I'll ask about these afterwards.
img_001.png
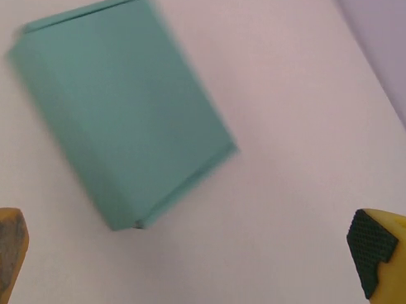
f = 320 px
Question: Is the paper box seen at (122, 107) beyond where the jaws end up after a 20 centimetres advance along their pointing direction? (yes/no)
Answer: No.

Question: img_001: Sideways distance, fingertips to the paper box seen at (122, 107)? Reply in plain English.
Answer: It's 4.3 centimetres to the left.

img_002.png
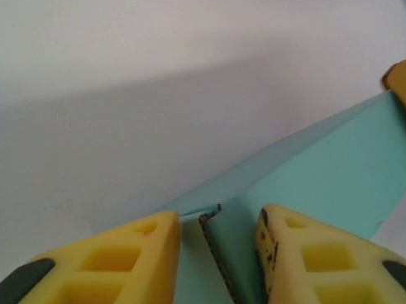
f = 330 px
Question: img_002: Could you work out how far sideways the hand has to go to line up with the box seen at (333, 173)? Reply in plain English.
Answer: 4.2 centimetres to the right, roughly.

